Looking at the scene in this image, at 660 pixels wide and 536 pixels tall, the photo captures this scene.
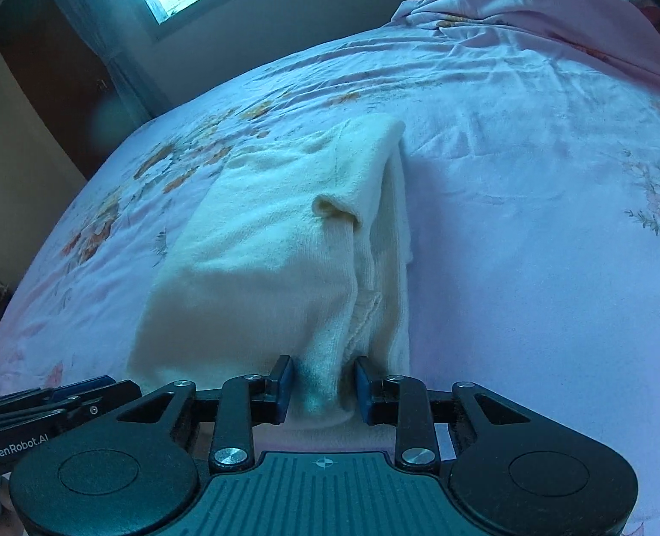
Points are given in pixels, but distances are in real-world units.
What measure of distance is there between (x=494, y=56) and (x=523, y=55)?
0.053 metres

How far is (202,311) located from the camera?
0.153 meters

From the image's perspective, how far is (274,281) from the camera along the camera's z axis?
144 mm

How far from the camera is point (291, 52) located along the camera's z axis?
143.9 cm

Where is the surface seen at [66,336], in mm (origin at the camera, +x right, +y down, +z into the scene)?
(-334, 81, 297)

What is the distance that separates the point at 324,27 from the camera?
1.330 m

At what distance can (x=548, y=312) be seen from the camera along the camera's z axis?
0.456ft

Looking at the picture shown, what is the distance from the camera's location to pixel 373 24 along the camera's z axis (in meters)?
1.297

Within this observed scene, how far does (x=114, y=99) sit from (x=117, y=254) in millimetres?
1989

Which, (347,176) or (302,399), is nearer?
(302,399)

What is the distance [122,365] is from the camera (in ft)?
0.721

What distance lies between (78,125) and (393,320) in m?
2.698

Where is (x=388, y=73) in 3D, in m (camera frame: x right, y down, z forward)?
(0.092, -0.305, 0.428)

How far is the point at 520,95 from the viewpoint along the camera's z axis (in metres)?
0.282

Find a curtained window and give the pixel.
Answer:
(175, 8)

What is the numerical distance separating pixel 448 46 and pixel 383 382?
613 mm

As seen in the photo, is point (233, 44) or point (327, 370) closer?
point (327, 370)

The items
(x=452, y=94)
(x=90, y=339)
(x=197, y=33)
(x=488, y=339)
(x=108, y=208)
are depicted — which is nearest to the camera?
(x=488, y=339)
